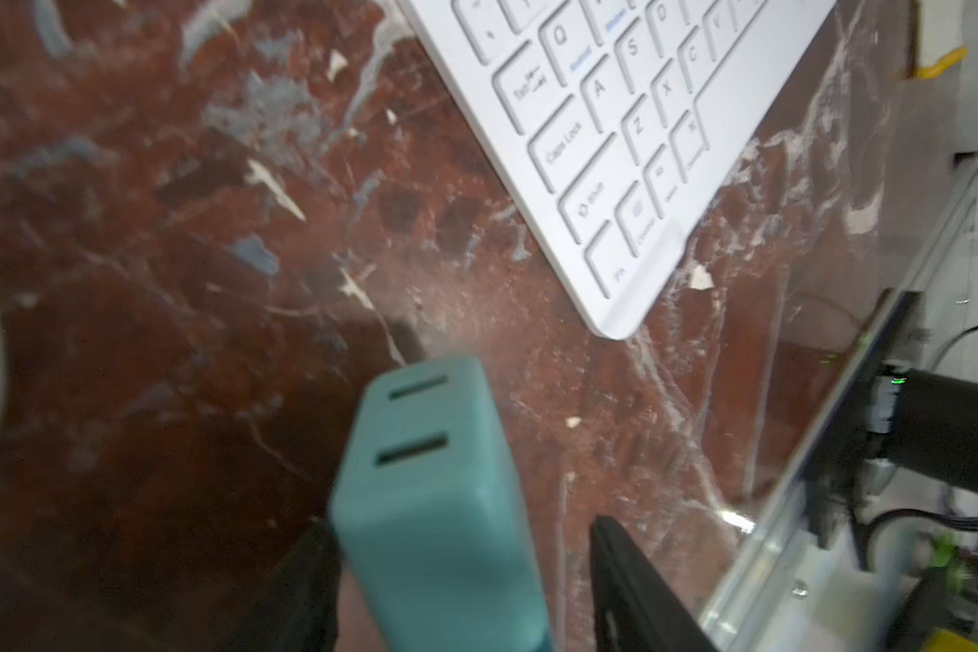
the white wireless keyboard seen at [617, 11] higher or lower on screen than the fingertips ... higher
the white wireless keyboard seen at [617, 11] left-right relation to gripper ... right
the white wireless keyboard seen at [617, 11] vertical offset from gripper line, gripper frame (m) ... 0.094 up
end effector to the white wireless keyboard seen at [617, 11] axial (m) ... 0.077
